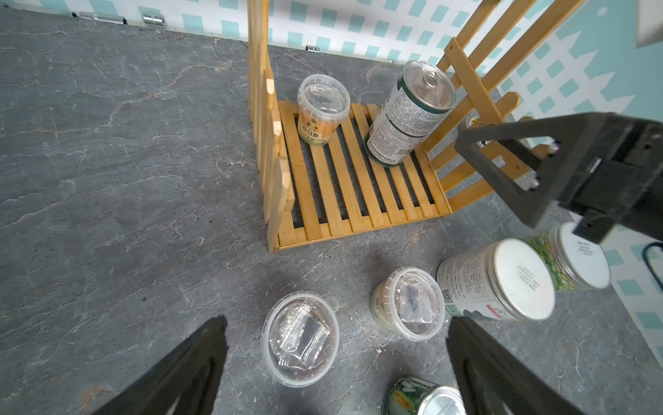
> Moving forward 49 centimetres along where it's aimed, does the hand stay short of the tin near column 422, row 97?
No.
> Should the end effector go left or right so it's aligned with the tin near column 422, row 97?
Right.
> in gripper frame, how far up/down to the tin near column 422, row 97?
Up by 6.7 centimetres.
